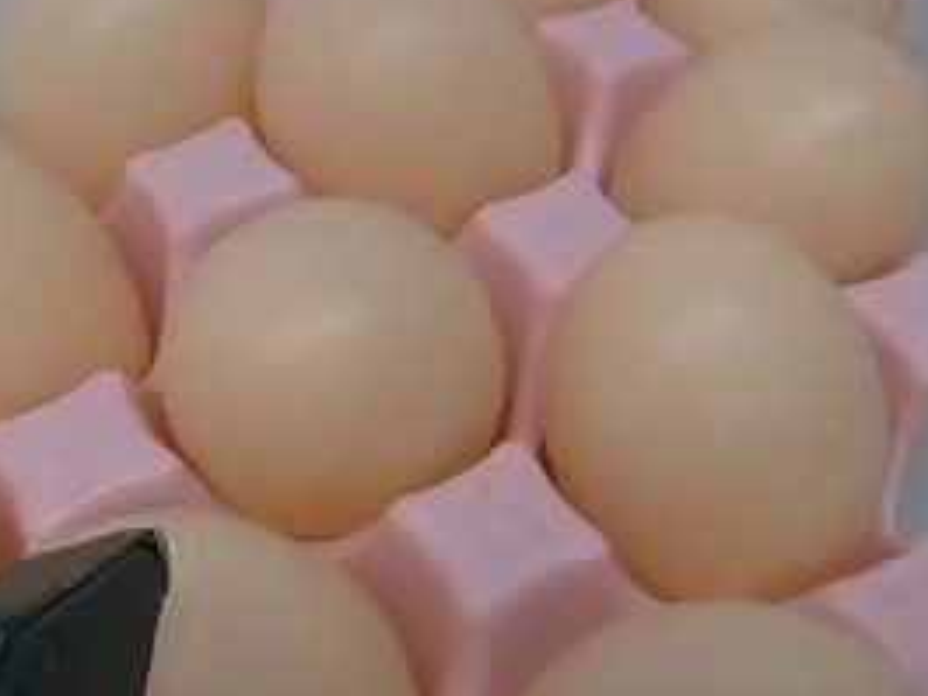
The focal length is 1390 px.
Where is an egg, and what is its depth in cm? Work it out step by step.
Location: (400, 82)
Edge pixels: (265, 37), (557, 134)
Size in pixels = √((557 − 265)² + (134 − 37)²) = 308 px
Physical size ≈ 3.9 cm
Distance from the camera = focal length × physical size / size in pixels = 1390 × 3.9 / 308 = 17.6 cm
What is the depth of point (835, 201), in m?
0.165
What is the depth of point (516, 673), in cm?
13.6
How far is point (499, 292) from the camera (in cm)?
16.2
